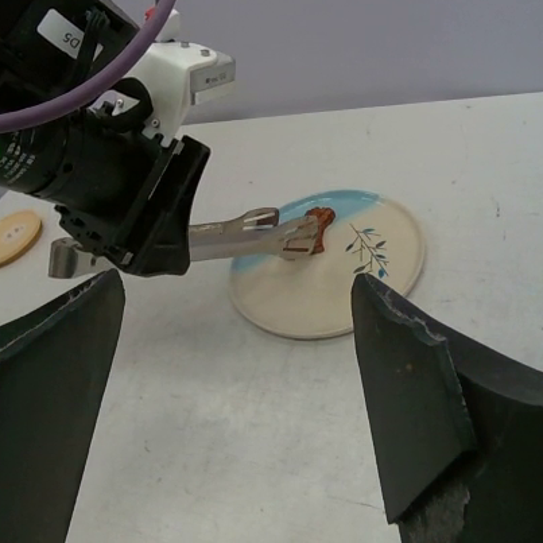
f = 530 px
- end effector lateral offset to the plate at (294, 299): right by 4 cm
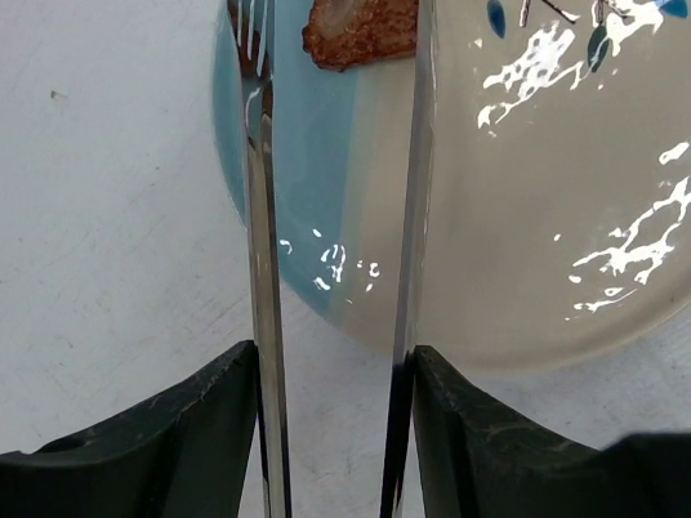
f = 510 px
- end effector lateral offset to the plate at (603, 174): right by 9 cm
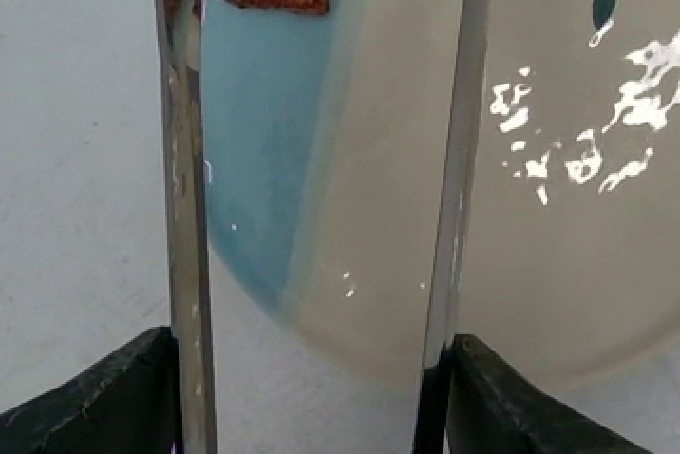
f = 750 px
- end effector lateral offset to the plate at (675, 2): right by 10 cm
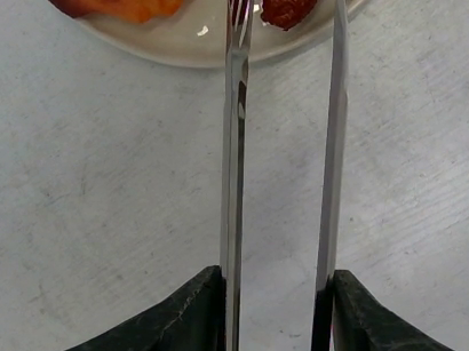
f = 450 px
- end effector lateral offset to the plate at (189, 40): left by 5 cm
